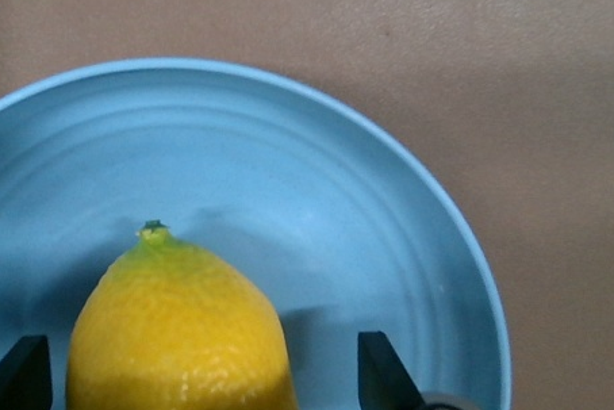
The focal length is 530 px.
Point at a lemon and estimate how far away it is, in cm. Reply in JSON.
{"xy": [180, 384], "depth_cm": 11.6}
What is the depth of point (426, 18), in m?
0.166
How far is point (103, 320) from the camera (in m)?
0.129
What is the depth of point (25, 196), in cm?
16.2
